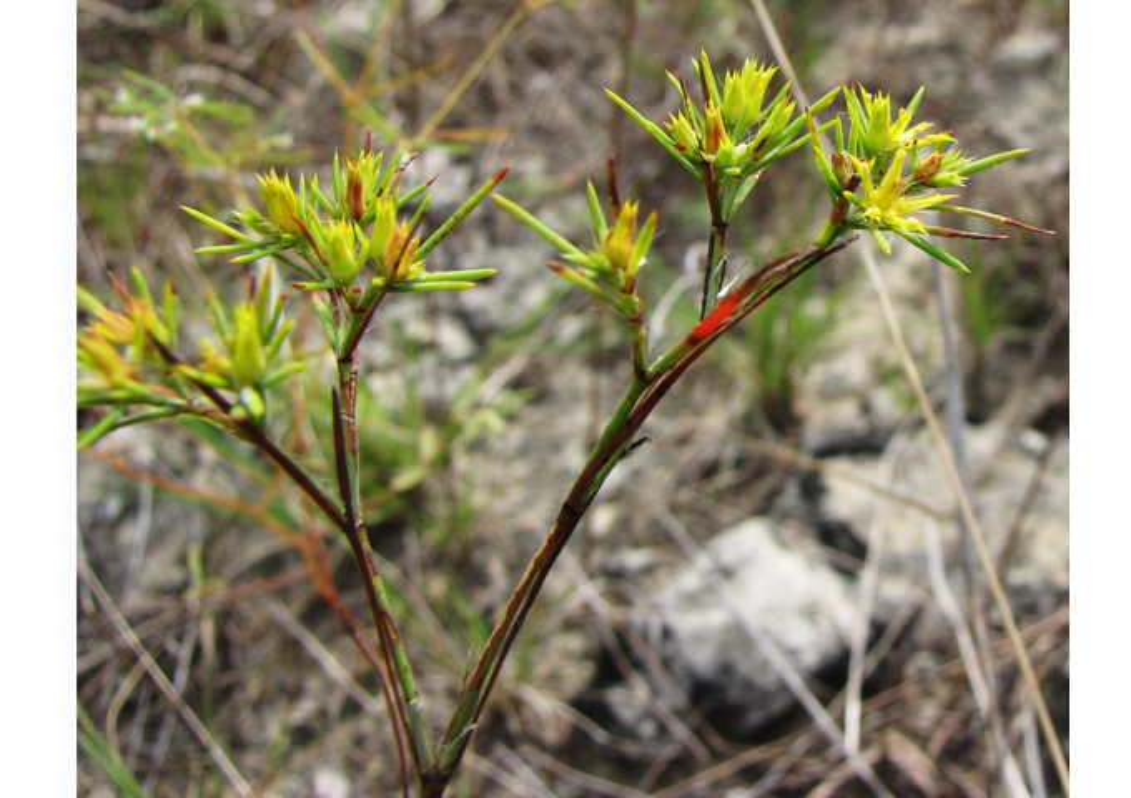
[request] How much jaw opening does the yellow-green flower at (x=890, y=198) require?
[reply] 1.1 cm
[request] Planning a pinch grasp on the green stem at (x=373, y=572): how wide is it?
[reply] 0.2 cm
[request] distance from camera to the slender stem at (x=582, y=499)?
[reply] 11.6 cm
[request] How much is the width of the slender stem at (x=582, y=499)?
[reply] 0.2 cm
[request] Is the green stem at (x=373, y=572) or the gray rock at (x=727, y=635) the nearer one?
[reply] the green stem
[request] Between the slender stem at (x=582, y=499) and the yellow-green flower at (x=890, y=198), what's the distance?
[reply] 5.0 cm
